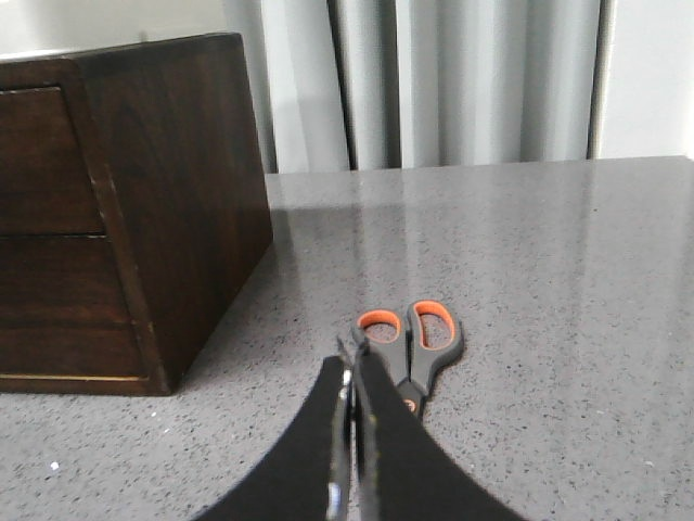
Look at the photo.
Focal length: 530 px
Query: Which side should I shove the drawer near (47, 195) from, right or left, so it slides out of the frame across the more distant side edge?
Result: left
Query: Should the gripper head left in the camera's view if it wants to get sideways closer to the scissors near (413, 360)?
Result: no
